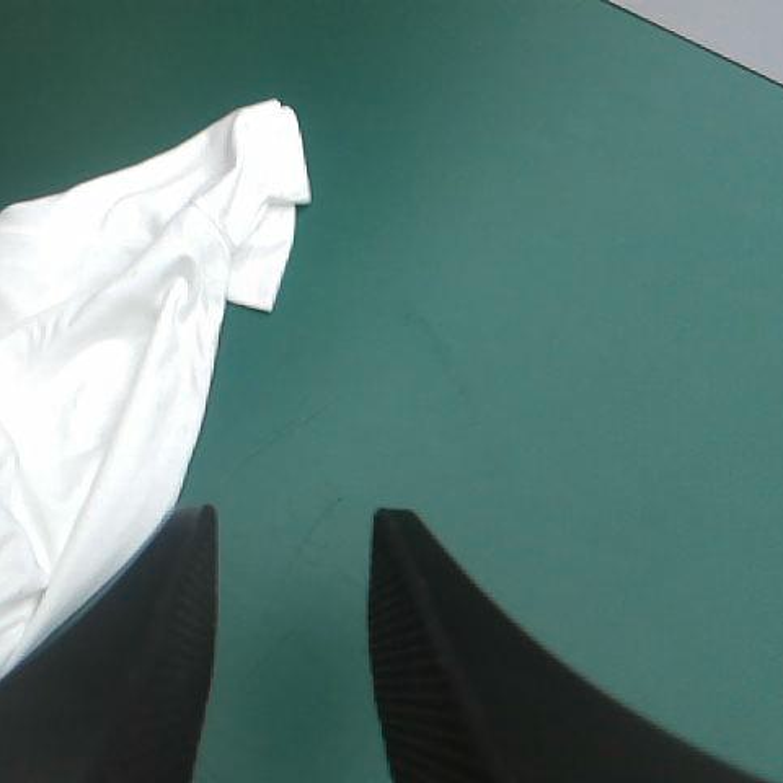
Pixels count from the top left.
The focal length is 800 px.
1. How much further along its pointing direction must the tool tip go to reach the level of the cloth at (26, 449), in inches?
About 9.4in along the axis.
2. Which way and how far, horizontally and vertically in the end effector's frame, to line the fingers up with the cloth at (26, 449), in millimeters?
Move 123mm left and 104mm down.
